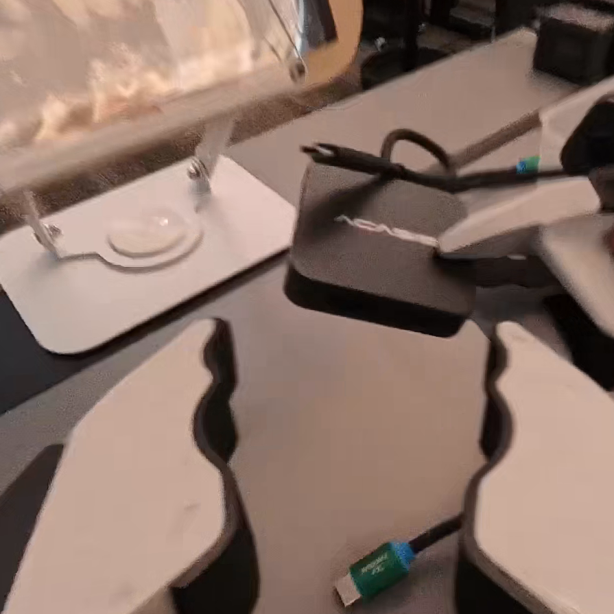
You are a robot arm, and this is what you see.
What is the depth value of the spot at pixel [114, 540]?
around 3 in
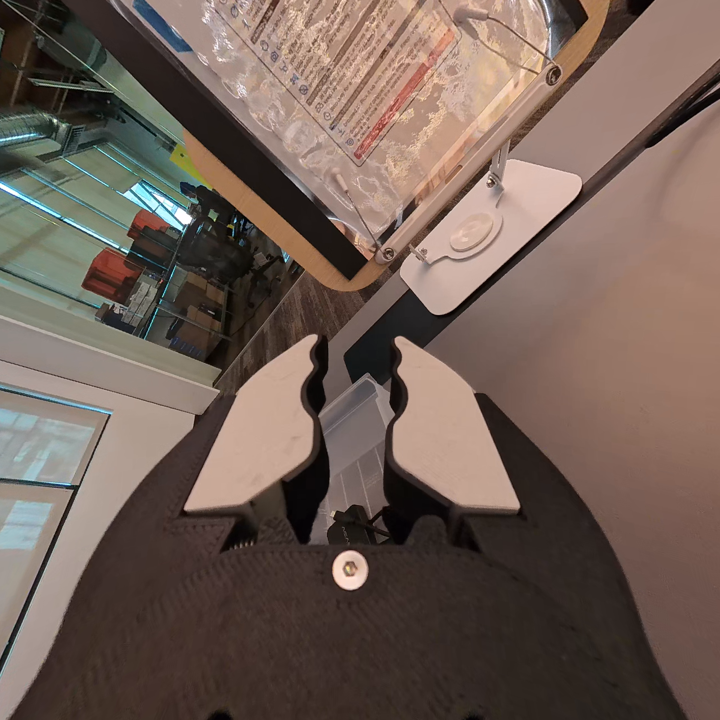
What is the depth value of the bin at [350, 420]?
around 14 in
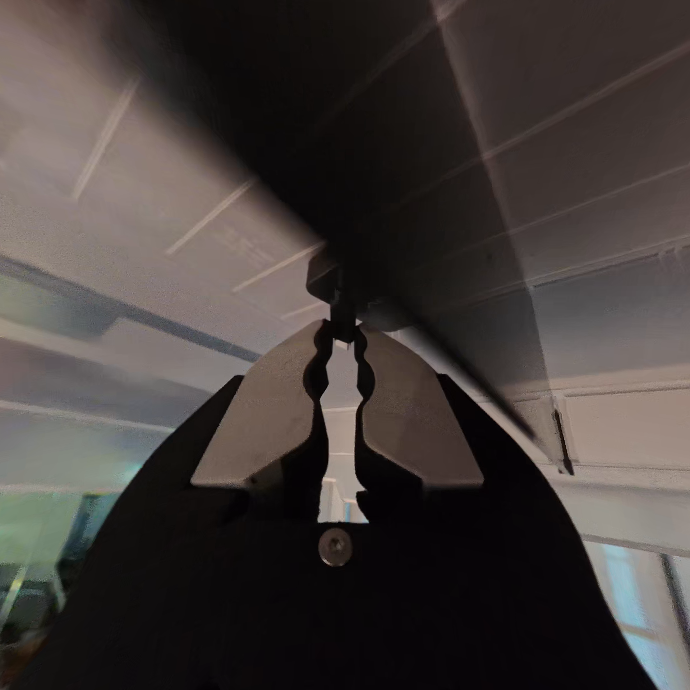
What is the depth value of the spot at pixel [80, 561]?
around 176 in
